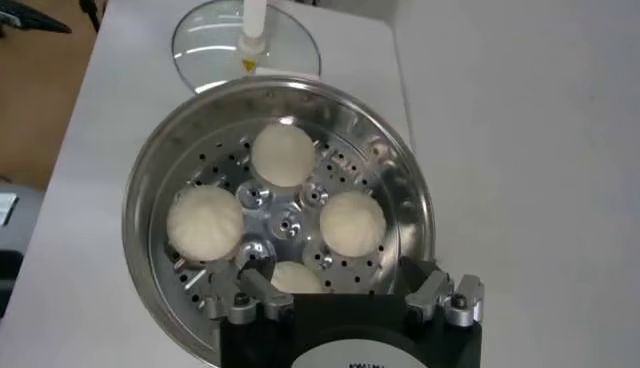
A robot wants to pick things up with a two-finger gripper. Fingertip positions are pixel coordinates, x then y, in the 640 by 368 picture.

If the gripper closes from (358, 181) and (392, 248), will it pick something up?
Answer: No

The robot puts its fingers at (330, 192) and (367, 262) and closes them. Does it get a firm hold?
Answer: Yes

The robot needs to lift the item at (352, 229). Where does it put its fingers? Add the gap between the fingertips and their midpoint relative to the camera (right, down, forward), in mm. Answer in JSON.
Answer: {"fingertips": [[324, 196], [378, 254]], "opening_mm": 90, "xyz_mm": [31, 45, 376]}

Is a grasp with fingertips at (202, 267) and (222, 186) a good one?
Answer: Yes

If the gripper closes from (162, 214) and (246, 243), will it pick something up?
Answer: No

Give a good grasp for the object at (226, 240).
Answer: [[194, 267], [221, 186]]

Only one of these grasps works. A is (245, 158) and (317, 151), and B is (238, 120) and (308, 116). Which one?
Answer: A

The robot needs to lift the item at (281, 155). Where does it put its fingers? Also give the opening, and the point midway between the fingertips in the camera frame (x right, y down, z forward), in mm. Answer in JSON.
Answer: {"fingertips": [[247, 148], [319, 169]], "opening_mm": 90, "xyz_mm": [-48, -31, 395]}

